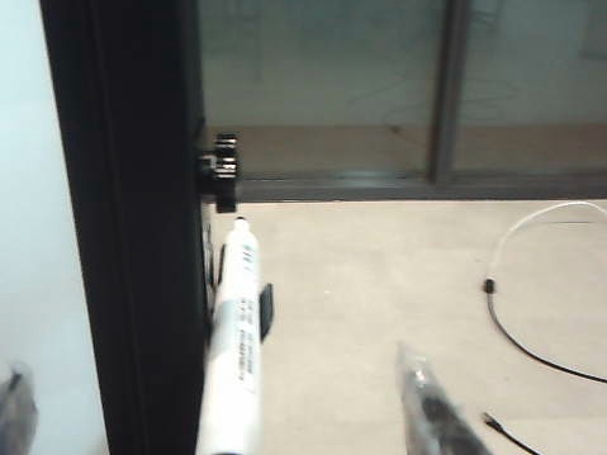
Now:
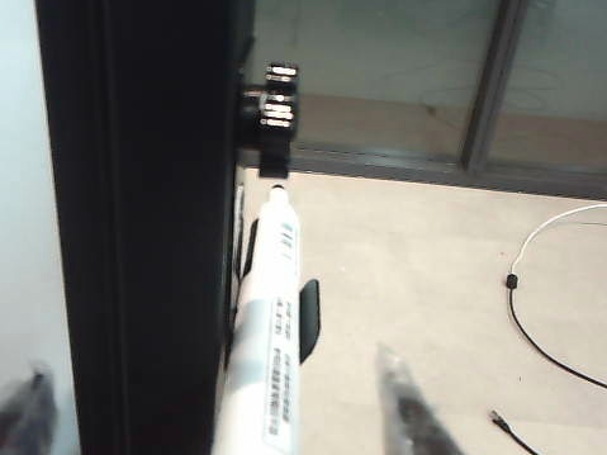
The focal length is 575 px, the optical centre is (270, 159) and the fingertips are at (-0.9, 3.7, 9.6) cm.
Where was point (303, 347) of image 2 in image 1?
[264, 329]
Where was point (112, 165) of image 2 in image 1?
[118, 211]
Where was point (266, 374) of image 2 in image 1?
[235, 346]
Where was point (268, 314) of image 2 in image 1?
[235, 309]
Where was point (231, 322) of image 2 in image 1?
[209, 318]
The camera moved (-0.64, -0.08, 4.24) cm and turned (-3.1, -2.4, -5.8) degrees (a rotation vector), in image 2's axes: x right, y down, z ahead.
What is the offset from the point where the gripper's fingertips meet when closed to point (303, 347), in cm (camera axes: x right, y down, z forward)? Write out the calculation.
In image 1: (264, 329)
Lens distortion: small
With the camera's turn undone = (264, 329) rotated by (3.1, 2.4, 5.8) degrees = (273, 295)
Parallax in y = 295 - 347 = -52 px
Pixels from centre = 295 - 159 = 136 px
Depth = (focal length · move down - pixels from centre · move ahead) / parallax = (575 · (-0.08) - 136 · 4.24) / (-52) = (-46 - 576.64) / (-52) = -622.64 / (-52) = 12.0 cm
Right of the camera = (x - centre x) · depth / focal length = (303 - 270) · 12.0 / 575 = 0.7 cm
Down from the camera = (y - centre y) · depth / focal length = (347 - 159) · 12.0 / 575 = 3.9 cm
Offset = (right, down, depth) - fingertips = (0.7, 3.9, 12.0) - (-0.9, 3.7, 9.6) = (1.6, 0.2, 2.4) cm
Between the fingers? no
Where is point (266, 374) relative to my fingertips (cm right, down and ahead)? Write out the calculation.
In image 1: (235, 346)
Lens distortion: small
With the camera's turn undone = (235, 346) rotated by (3.1, 2.4, 5.8) degrees = (243, 309)
Parallax in y = 309 - 374 = -65 px
Pixels from centre = 309 - 159 = 150 px
Depth = (focal length · move down - pixels from centre · move ahead) / parallax = (575 · (-0.08) - 150 · 4.24) / (-65) = (-46 - 636) / (-65) = -682 / (-65) = 10.5 cm
Right of the camera = (x - centre x) · depth / focal length = (266 - 270) · 10.5 / 575 = -0.1 cm
Down from the camera = (y - centre y) · depth / focal length = (374 - 159) · 10.5 / 575 = 3.9 cm
Offset = (right, down, depth) - fingertips = (-0.1, 3.9, 10.5) - (-0.9, 3.7, 9.6) = (0.8, 0.2, 0.9) cm
Between the fingers? maybe
